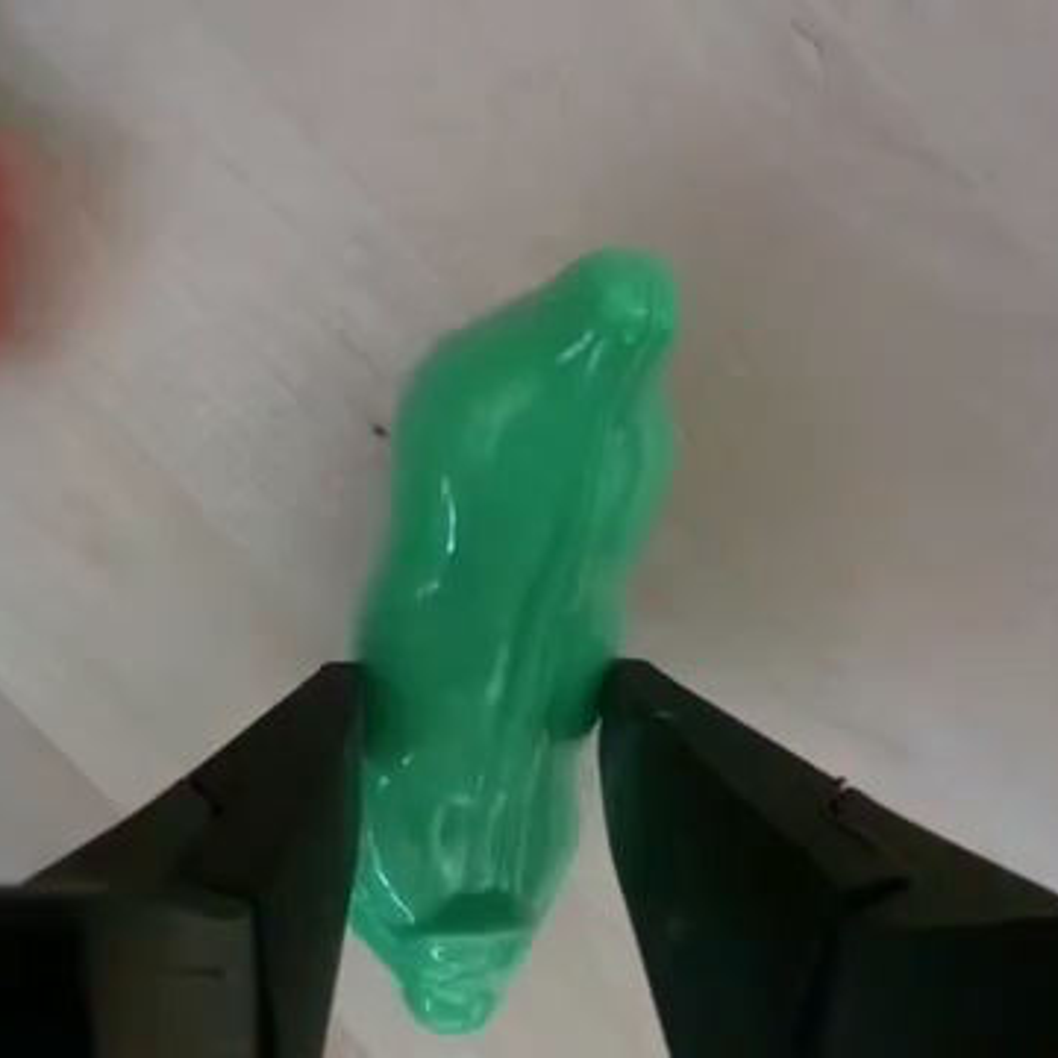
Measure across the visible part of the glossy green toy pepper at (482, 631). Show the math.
Real size ≈ 2.5 cm
Opposite edges: (365, 611), (608, 654)
Apparent size = √((608 - 365)² + (654 - 611)²) = 247 px
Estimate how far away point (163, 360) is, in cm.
12.3
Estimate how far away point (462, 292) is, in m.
0.111
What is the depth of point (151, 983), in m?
0.040
